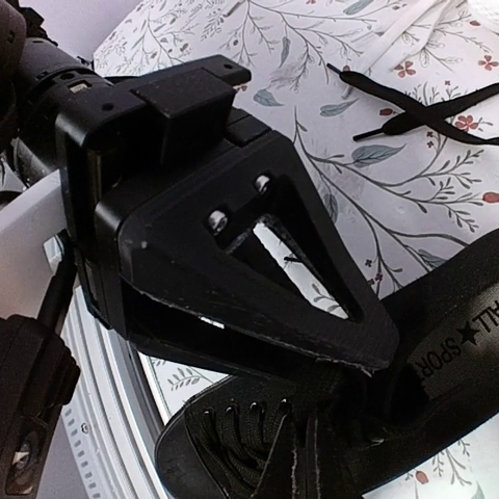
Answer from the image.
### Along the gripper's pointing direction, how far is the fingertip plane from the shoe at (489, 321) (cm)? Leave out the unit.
4.8

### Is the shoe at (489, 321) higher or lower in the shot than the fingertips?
Higher

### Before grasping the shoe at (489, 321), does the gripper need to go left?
No

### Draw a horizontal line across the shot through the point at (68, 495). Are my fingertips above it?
Yes

